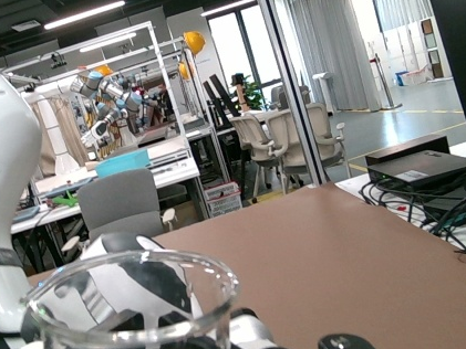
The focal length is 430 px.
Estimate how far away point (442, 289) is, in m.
0.653
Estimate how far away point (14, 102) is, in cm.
46.2
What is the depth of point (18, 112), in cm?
45.6
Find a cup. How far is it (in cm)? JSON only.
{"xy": [134, 323], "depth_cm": 13.5}
